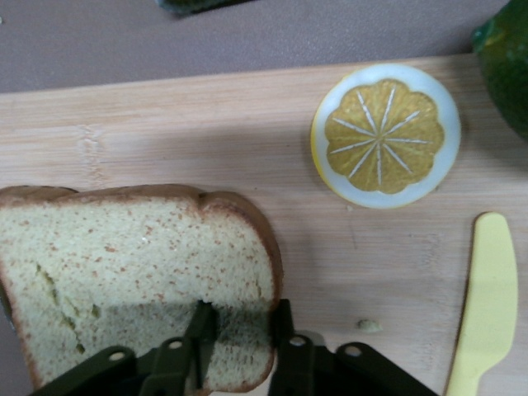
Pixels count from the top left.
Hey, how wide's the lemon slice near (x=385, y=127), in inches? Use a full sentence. To grasp the lemon slice near (x=385, y=127), the gripper must open about 2.3 inches.
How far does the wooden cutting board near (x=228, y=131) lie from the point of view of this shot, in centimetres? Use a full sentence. The depth of the wooden cutting board near (x=228, y=131) is 14.2 centimetres.
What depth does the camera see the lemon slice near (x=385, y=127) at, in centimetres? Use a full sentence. The estimated depth of the lemon slice near (x=385, y=127) from the camera is 12.8 centimetres.
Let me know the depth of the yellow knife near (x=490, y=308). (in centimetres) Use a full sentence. In camera coordinates, the yellow knife near (x=490, y=308) has a depth of 14.4 centimetres.
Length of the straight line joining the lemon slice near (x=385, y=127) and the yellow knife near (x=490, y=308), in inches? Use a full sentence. The actual distance between the lemon slice near (x=385, y=127) and the yellow knife near (x=490, y=308) is close to 3.8 inches.
